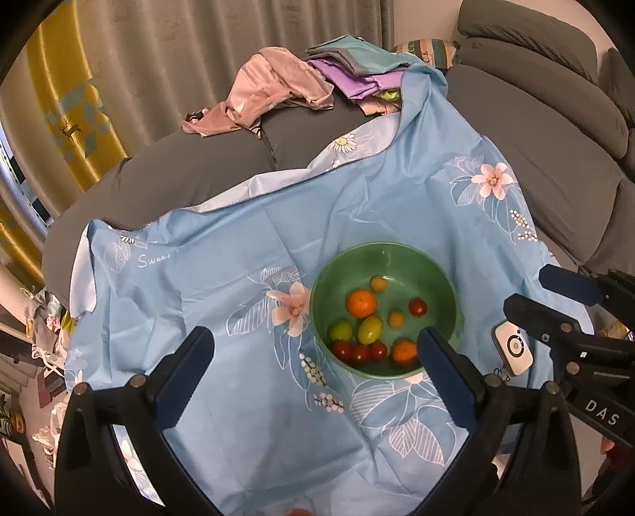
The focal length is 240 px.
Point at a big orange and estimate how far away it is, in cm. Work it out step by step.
Location: (360, 301)
Edges: (346, 303), (376, 303)
Size in the image = 376 - 346 = 30 px
True size ≈ 4.6 cm
Distance from the camera = focal length × true size / size in the image = 240 × 4.6 / 30 = 36.8 cm
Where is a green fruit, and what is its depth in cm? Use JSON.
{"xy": [371, 326], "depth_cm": 33.5}
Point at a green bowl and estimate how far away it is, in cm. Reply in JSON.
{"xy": [413, 274], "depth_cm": 37.6}
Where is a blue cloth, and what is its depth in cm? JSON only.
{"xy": [276, 430], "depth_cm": 28.4}
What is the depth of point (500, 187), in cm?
45.3
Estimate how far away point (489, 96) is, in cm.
46.5
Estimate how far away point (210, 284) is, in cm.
44.2
